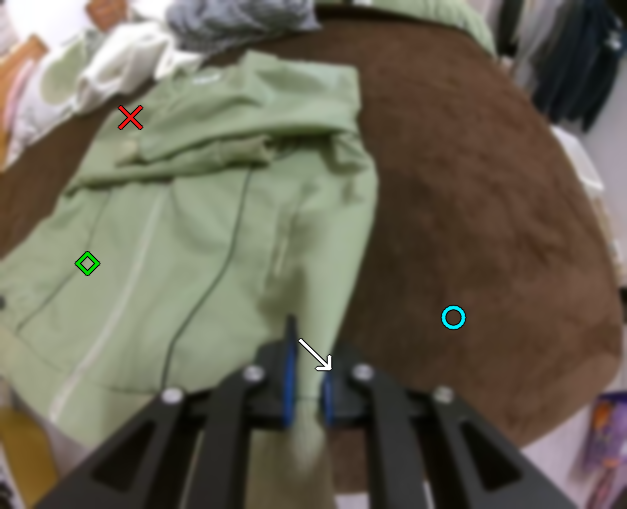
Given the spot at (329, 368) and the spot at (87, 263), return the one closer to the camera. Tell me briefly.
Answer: The spot at (329, 368).
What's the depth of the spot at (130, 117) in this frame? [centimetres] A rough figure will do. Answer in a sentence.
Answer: It's roughly 36 centimeters from the lens.
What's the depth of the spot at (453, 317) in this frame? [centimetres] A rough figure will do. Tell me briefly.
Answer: Roughly 24 centimeters from the viewpoint.
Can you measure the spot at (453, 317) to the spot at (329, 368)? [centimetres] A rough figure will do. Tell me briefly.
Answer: Around 21 centimeters.
